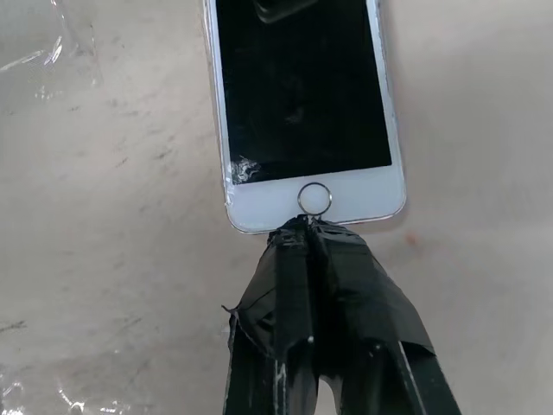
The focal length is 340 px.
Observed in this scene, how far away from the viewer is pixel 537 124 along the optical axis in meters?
0.117

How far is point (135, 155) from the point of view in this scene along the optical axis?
0.125 metres

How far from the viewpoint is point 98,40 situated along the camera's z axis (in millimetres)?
126

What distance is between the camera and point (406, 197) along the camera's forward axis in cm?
11.6

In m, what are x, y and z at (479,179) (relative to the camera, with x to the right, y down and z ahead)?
(0.072, -0.009, 0.117)

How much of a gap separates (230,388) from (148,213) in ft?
0.277

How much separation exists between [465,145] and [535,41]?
0.044 m

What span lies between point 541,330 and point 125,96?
167mm

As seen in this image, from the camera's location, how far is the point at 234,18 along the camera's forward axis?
120mm

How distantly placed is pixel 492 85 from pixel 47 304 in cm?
18.0

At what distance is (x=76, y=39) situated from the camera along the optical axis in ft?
0.416

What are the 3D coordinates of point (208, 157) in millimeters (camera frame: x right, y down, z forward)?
(-23, -18, 123)

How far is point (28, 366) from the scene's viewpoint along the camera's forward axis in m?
0.127

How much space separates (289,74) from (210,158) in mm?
40

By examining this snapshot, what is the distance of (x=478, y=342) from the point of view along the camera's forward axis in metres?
0.115

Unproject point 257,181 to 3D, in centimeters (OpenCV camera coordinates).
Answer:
(-0.5, -0.8, 11.7)

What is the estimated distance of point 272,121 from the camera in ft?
0.384

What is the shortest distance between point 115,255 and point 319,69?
0.099 meters
